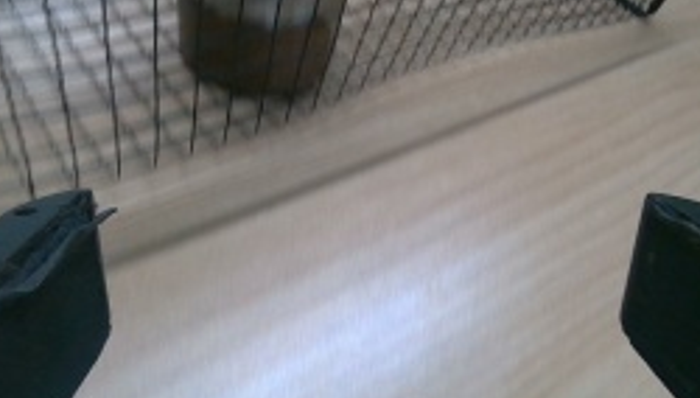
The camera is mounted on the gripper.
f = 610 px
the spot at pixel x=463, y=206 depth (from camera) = 236 millimetres
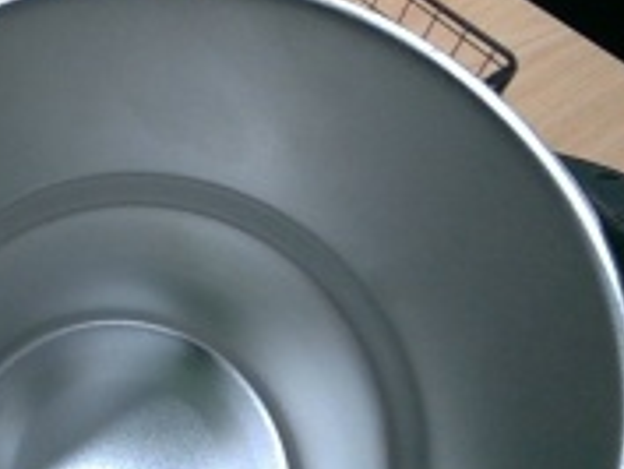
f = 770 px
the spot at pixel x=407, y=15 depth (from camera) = 437 millimetres
